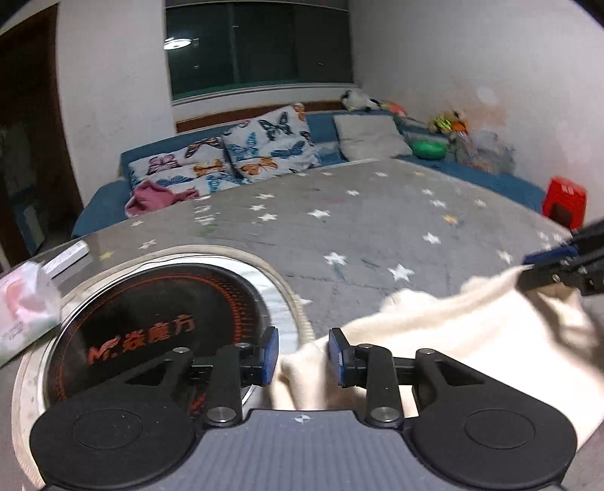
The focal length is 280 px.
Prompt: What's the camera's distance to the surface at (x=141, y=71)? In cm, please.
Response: 129.5 cm

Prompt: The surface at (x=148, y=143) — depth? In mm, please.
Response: 1569 mm

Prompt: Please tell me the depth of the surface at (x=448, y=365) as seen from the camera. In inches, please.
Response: 3.3 in

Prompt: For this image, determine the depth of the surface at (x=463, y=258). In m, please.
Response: 0.272 m

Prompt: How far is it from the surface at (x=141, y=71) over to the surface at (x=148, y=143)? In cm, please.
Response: 54.0 cm

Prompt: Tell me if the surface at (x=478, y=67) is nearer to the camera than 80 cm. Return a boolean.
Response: false

